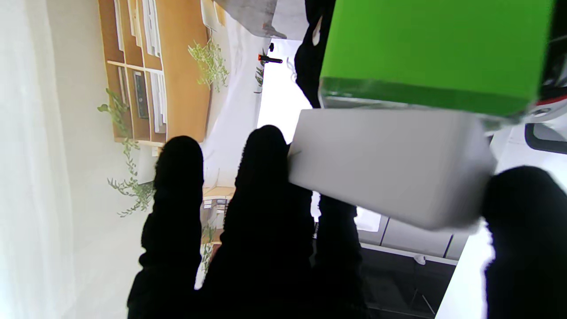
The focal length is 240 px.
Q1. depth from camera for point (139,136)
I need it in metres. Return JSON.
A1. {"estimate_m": 0.395}

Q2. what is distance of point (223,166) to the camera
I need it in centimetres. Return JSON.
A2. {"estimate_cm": 79.1}

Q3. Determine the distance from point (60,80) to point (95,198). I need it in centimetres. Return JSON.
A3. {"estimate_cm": 15.7}

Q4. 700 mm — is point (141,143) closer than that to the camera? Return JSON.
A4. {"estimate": true}

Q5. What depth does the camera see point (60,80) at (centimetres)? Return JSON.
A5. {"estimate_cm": 28.8}

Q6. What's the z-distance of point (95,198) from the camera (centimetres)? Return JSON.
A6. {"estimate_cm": 33.5}

